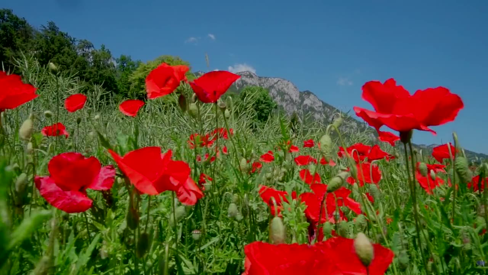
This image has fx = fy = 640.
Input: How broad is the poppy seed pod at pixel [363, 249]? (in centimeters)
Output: 1 centimeter.
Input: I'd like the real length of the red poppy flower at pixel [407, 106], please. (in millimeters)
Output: 83 millimeters.
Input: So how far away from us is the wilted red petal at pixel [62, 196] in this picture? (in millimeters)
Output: 474 millimeters.
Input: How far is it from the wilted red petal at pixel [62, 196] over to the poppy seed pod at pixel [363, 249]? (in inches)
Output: 9 inches.
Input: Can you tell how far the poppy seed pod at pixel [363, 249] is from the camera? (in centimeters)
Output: 37 centimeters.
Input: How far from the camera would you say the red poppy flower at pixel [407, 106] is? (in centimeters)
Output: 49 centimeters.
